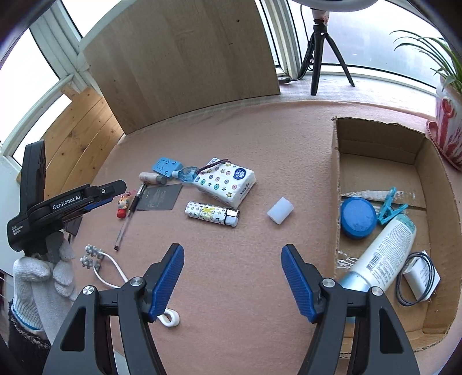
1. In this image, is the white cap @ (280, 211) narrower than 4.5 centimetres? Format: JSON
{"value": true}
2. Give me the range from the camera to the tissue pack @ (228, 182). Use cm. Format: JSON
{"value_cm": 23.3}
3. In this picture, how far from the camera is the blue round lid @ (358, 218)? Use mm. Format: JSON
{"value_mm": 161}
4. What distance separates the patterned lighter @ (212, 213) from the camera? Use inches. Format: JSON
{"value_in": 9.3}
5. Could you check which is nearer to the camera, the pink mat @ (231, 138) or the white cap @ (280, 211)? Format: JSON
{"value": "white cap"}
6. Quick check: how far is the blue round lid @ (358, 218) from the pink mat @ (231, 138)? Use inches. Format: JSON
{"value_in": 9.9}
